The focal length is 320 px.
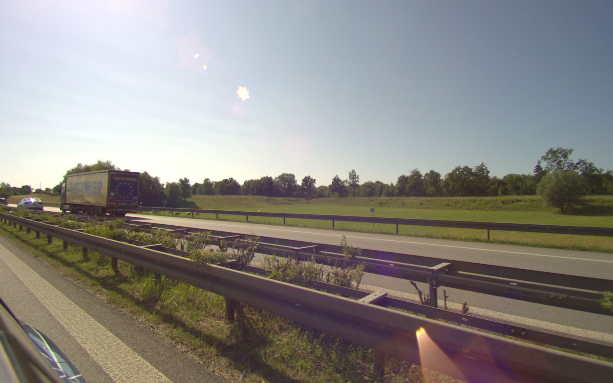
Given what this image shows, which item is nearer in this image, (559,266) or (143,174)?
(559,266)

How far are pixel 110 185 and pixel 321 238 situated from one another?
2175 centimetres

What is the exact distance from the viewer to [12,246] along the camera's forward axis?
1003cm

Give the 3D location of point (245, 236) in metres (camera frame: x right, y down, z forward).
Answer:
(-2.39, 1.91, 13.64)

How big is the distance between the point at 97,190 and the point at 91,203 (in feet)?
5.98

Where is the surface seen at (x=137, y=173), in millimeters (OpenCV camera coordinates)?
(-14000, -1405, 27142)

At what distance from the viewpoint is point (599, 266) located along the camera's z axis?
7.49 meters

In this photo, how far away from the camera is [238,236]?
44.6 feet

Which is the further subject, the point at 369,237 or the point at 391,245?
the point at 369,237

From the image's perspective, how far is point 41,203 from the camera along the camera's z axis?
33.8 m

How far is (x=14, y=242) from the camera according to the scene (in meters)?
10.9

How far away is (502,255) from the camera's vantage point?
9.11 metres

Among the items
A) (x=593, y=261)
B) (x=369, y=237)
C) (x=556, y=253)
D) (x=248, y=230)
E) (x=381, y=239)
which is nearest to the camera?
(x=593, y=261)

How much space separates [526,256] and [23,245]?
15.0 m

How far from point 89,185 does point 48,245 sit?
25.7 meters

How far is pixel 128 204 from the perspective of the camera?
2657cm

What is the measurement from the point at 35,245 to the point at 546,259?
14.8 m

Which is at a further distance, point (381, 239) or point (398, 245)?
point (381, 239)

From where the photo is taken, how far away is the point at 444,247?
10703mm

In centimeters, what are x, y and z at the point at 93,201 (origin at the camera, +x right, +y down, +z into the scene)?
(-1931, 100, 2954)

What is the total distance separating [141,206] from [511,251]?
26960 mm

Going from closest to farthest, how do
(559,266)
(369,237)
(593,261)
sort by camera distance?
(559,266) → (593,261) → (369,237)

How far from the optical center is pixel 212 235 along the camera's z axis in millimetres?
13924
